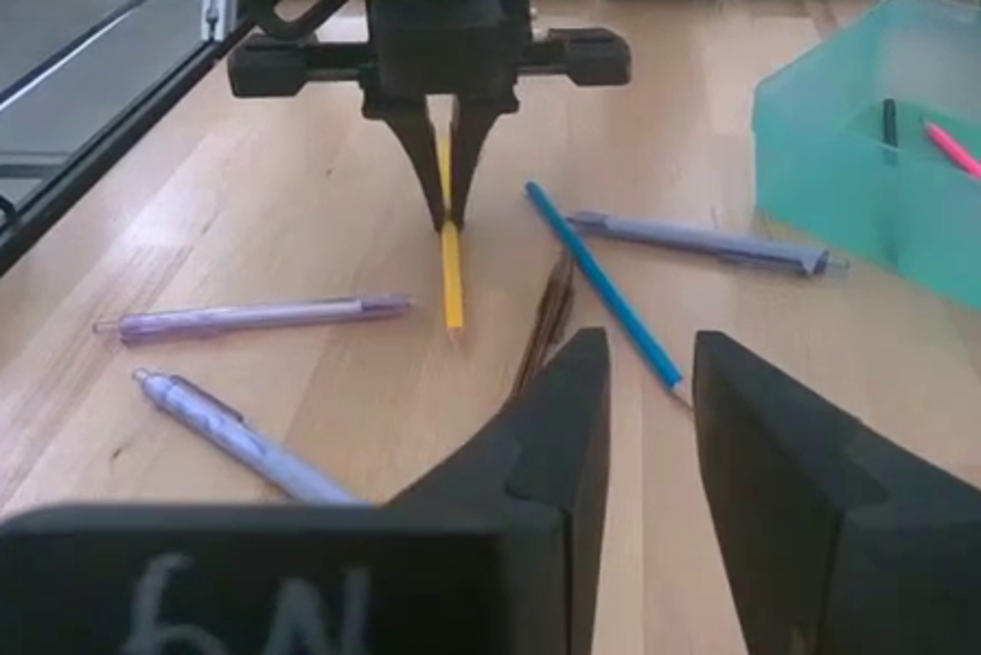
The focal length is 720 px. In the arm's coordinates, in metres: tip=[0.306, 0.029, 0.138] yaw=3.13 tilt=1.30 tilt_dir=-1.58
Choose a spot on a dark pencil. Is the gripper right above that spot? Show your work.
Dark pencil: at (555, 305)
Going straight down, the gripper lands: below the picture
Offset right in the picture ≈ -0.027 m
Offset up in the picture ≈ 0.183 m
Picture right, in the arm's axes = (cos(yaw), sin(yaw)) = (cos(3.13), sin(3.13)) = (-1.000, 0.012)
Picture up, in the arm's axes = (-sin(yaw), cos(yaw)) = (-0.012, -1.000)
Move = offset right × picture right + offset up × picture up = -0.027 × (-1.000, 0.012) + 0.183 × (-0.012, -1.000) = (0.025, -0.183) m
Goal = tip + move = (0.306, 0.029) + (0.025, -0.183) = (0.331, -0.154) m
Length of the move = √(0.025² + (-0.183)²) = 0.185 m
Lined up (within 0.02 m)? 0.185 ≥ 0.02, so no
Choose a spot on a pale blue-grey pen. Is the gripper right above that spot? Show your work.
Pale blue-grey pen: at (741, 250)
Going straight down, the gripper lands: below the picture
Offset right in the picture ≈ 0.066 m
Offset up in the picture ≈ 0.213 m
Picture right, in the arm's axes = (cos(yaw), sin(yaw)) = (cos(3.13), sin(3.13)) = (-1.000, 0.012)
Picture up, in the arm's axes = (-sin(yaw), cos(yaw)) = (-0.012, -1.000)
Move = offset right × picture right + offset up × picture up = 0.066 × (-1.000, 0.012) + 0.213 × (-0.012, -1.000) = (-0.069, -0.212) m
Goal = tip + move = (0.306, 0.029) + (-0.069, -0.212) = (0.237, -0.183) m
Length of the move = √((-0.069)² + (-0.212)²) = 0.223 m
Lined up (within 0.02 m)? 0.223 ≥ 0.02, so no
